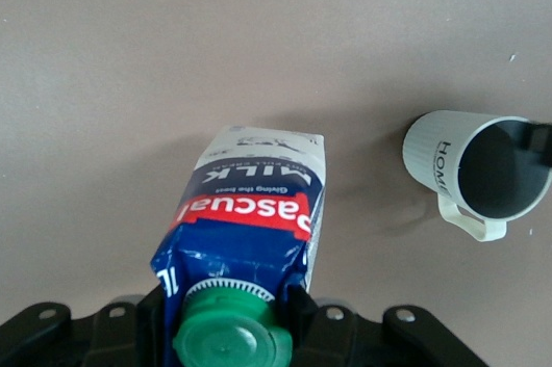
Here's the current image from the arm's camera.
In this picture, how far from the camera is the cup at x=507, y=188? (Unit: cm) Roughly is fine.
34 cm.

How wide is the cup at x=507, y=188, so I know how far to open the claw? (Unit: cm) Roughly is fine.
8 cm.

